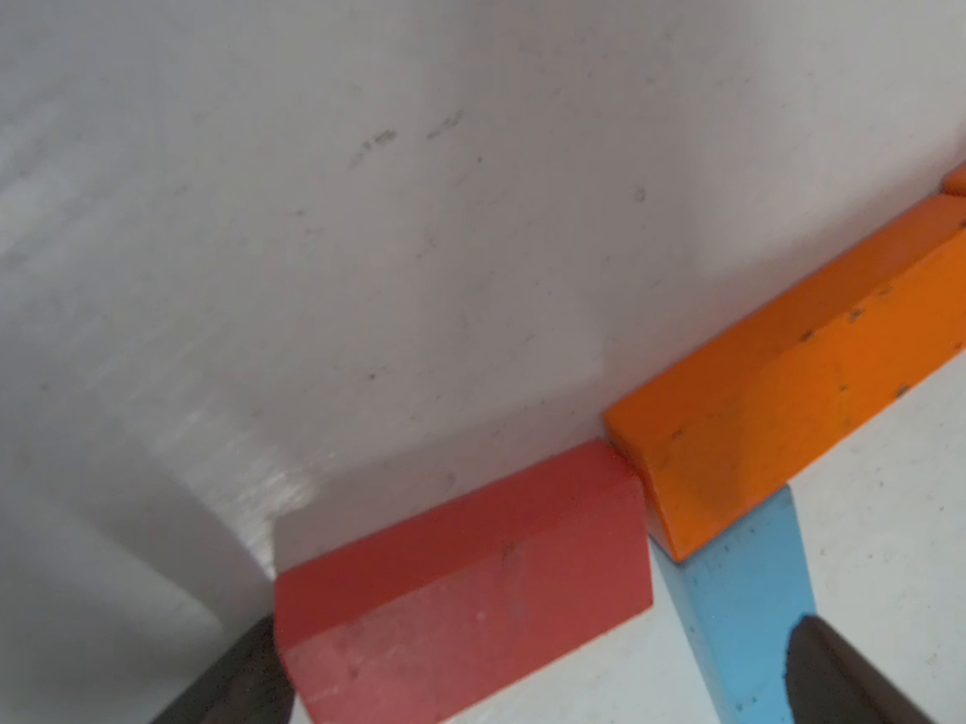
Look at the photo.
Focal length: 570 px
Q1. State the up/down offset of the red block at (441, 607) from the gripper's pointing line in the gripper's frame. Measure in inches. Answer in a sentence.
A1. To line the gripper up with the red block at (441, 607) in its own frame, it must move 0.3 in up.

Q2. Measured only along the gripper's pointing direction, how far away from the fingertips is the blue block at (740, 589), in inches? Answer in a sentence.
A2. Ignoring sideways offset, the blue block at (740, 589) is ahead of the fingertips along the tool axis by 0.8 in.

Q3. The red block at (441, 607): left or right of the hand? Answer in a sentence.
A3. With the gripper as reference, the red block at (441, 607) sits to the left.

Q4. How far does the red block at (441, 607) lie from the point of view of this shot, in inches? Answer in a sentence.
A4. In this image, the depth of the red block at (441, 607) is roughly 3.5 in.

